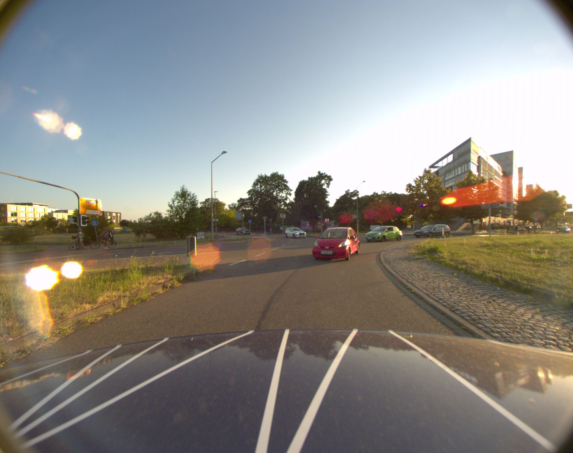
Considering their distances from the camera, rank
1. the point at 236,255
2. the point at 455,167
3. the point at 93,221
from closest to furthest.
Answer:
1. the point at 236,255
2. the point at 93,221
3. the point at 455,167

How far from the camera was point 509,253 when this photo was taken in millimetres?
8832

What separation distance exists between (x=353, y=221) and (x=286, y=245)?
41.2m

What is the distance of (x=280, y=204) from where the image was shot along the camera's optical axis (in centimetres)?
6911

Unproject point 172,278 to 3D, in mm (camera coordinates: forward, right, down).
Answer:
(6169, -3535, 1521)

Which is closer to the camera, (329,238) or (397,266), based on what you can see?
(397,266)

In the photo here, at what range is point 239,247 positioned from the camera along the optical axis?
706 inches

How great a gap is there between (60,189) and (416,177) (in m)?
52.9

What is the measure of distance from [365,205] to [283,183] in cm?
3287

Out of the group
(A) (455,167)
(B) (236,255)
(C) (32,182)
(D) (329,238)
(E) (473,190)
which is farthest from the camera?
(A) (455,167)

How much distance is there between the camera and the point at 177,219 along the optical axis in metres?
29.4

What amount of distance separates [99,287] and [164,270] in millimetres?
1773

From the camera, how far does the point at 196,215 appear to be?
29.0 metres

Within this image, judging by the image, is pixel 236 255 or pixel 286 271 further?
pixel 236 255

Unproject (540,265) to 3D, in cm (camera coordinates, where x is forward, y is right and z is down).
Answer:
(632, 793, 114)

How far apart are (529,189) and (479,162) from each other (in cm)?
2156

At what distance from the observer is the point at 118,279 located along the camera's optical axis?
232 inches

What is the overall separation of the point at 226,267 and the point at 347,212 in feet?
168

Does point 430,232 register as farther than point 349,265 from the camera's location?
Yes

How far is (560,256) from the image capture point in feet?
24.8

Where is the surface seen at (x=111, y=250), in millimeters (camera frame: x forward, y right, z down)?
(17886, -15609, 1972)

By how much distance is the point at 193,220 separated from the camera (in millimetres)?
29428

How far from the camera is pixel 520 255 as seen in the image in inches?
318
